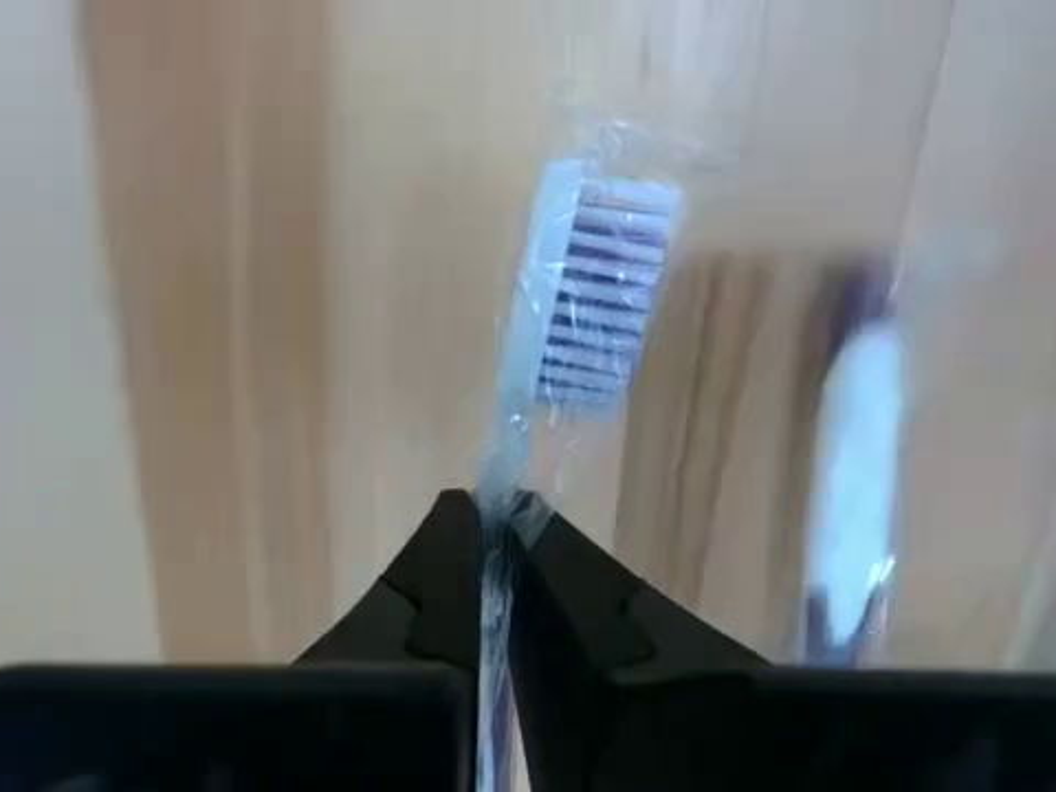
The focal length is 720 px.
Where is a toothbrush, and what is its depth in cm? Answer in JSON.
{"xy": [850, 562], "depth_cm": 14.1}
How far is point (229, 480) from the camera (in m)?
0.131
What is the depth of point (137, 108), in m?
0.110
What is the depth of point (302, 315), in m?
0.121
